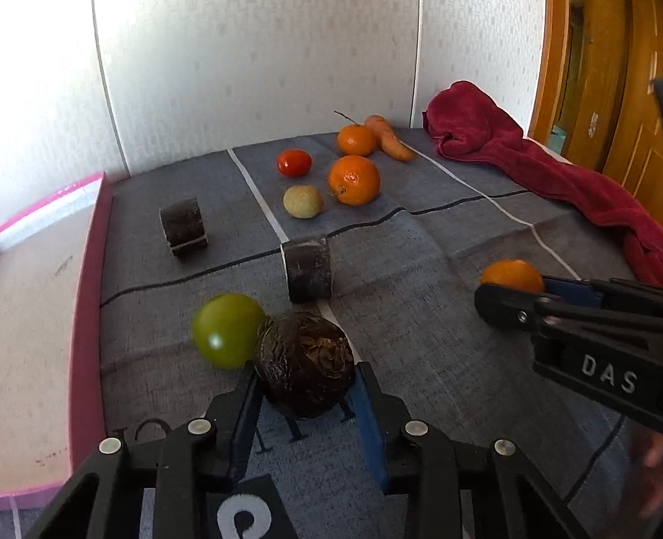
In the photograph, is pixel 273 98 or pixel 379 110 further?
pixel 379 110

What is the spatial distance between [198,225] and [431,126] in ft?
1.130

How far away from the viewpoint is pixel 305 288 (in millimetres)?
146

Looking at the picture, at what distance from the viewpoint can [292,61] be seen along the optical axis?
0.950ft

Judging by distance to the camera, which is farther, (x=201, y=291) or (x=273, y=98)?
(x=273, y=98)

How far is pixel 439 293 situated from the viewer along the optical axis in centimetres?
16.4

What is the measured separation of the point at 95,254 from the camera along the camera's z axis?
6.26 inches

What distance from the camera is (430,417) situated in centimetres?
11.3

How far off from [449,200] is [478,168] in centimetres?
11.5

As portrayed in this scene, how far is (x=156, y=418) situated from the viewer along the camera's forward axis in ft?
0.341

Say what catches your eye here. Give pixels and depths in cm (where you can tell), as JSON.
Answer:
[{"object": "green fruit", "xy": [227, 331], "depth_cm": 11.1}, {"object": "carrot", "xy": [390, 138], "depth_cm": 31.1}, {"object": "dark wrinkled round fruit", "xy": [304, 350], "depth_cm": 10.1}, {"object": "small tan fruit", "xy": [302, 200], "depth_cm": 20.5}, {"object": "pink-rimmed tray", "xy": [87, 291], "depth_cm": 12.8}, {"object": "red towel", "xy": [555, 178]}]

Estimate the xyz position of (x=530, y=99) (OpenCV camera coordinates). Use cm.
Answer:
(44.4, -37.6, 47.8)

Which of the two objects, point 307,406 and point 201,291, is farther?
point 201,291

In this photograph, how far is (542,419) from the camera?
10.8 cm

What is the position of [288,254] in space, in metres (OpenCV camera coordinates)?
(-0.021, -0.007, 0.145)

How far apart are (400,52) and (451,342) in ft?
1.270

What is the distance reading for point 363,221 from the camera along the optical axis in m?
0.215

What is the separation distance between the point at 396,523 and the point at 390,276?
12.8 cm
